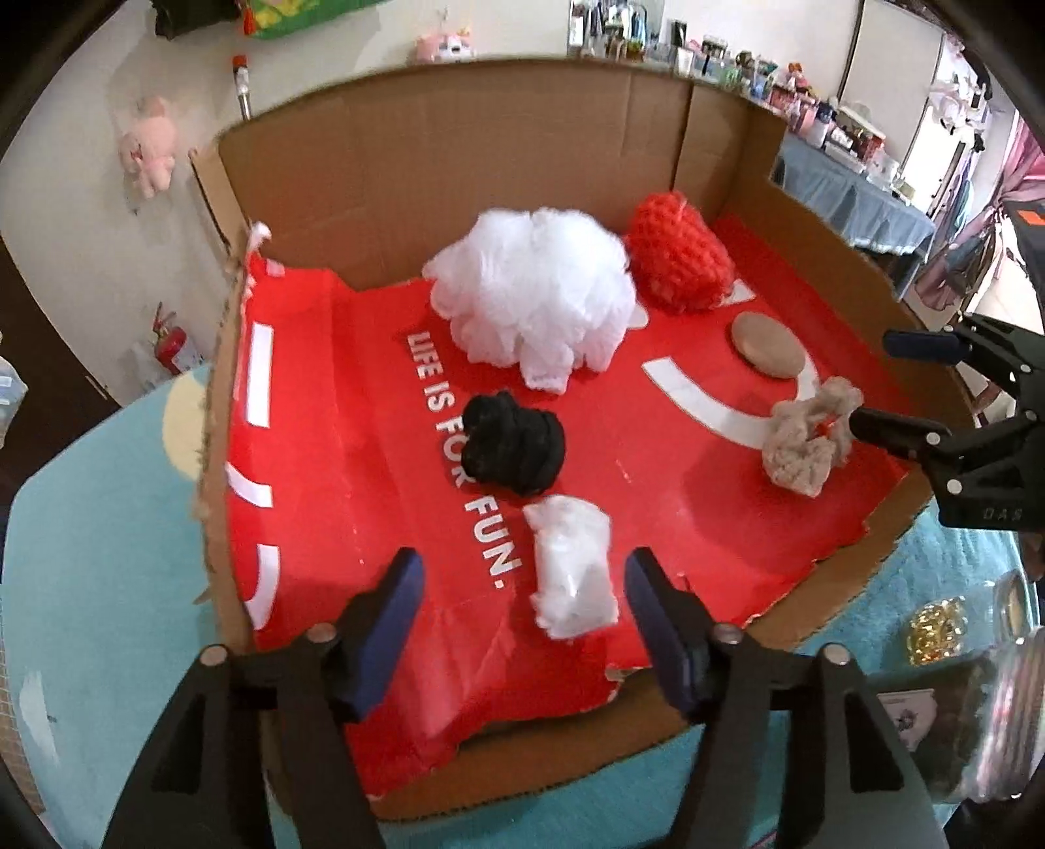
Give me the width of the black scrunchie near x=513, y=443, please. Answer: ~4.0 cm
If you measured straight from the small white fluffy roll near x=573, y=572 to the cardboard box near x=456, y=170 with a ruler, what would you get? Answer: ~21.4 cm
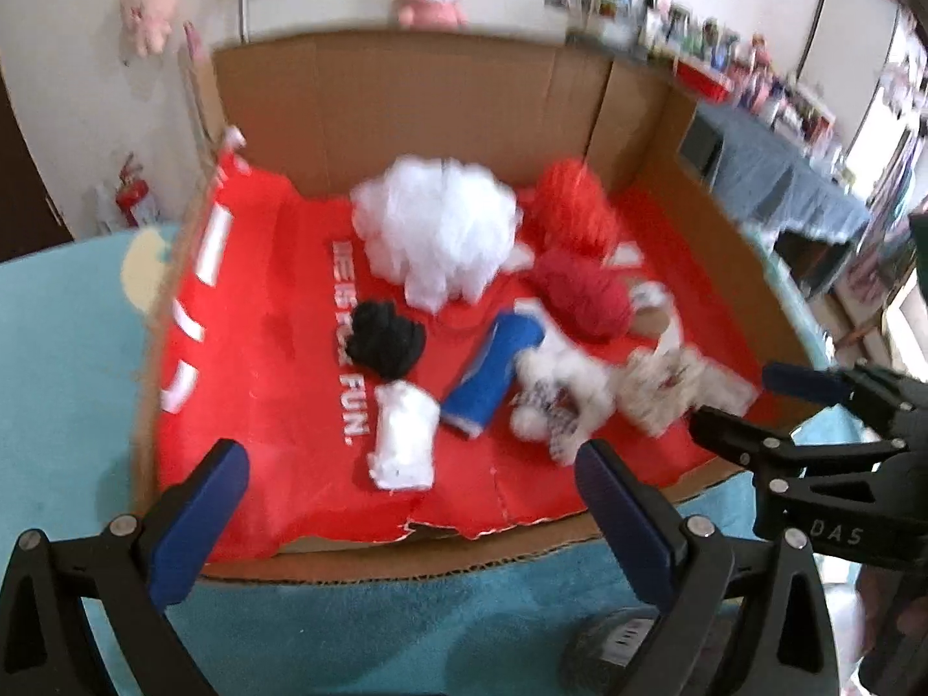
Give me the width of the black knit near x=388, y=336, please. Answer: ~3.9 cm
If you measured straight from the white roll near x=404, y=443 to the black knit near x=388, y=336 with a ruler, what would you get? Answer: ~5.3 cm
